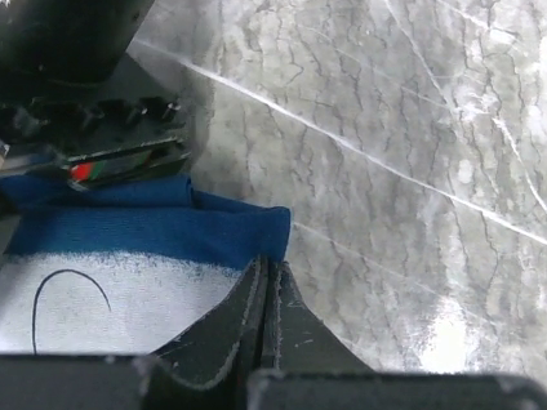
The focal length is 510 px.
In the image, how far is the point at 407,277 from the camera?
8.37 inches

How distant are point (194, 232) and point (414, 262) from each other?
9.8 cm

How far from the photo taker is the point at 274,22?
0.222 metres

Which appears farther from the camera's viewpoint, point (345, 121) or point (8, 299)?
point (345, 121)

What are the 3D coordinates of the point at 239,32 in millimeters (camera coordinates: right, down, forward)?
(-15, -75, 222)

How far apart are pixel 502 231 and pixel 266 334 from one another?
6.11 inches

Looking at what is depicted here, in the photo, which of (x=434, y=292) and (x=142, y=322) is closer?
(x=142, y=322)

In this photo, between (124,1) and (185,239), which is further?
(185,239)

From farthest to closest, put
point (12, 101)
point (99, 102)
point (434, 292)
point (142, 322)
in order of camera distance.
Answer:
point (434, 292) > point (142, 322) > point (99, 102) > point (12, 101)

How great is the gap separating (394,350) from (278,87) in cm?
12.3

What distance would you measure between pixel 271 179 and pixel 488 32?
114mm

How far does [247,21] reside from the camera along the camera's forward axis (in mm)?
223

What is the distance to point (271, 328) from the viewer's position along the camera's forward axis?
95 mm

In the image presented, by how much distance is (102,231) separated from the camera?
173 millimetres

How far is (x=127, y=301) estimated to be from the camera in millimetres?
174

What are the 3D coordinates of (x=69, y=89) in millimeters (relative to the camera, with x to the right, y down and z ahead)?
(-58, -33, 146)

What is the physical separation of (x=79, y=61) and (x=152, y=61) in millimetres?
82

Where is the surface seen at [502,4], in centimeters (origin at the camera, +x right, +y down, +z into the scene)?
(10.0, -8.8, 21.7)

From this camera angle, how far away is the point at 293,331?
92 mm

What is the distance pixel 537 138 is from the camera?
21.3 centimetres

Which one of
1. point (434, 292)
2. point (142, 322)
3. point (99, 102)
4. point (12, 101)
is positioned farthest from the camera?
point (434, 292)

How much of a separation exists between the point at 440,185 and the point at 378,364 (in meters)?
0.081

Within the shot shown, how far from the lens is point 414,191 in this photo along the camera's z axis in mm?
214
